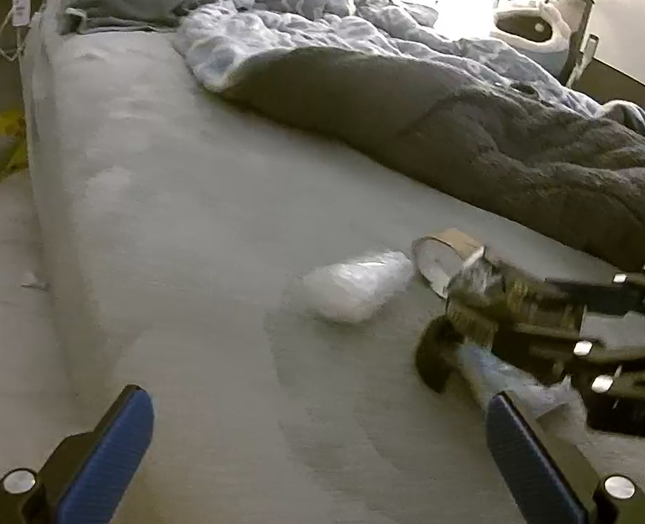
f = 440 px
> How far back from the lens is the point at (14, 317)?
About 69.3 cm.
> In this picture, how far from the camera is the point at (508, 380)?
Depth: 22.5 cm.
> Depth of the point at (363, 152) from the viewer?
I'd estimate 47.0 cm.
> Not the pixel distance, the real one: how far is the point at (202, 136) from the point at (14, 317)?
I'd say 58.4 cm.
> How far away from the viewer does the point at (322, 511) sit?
Somewhere near 16.8 cm.
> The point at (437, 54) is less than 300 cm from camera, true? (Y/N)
Y.
